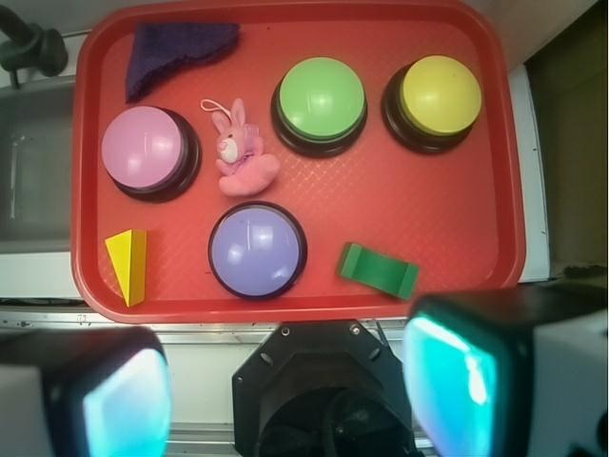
Estimate the camera's range to the green button located at (321,98). Answer in millimetres. No need to be exact. Somewhere near 254 millimeters.
depth from camera for the pink bunny located at (241,157)
Answer in millimetres. No need to be exact. The depth is 258 millimeters.
Along the viewing direction, how far away is the tray located at (87,143) (millimetres)? No need to be exact. Somewhere near 277 millimeters.
Tell me the distance between the camera and the spot at (286,189). Answer in millimetres. No need to be exact. Around 286 millimeters.
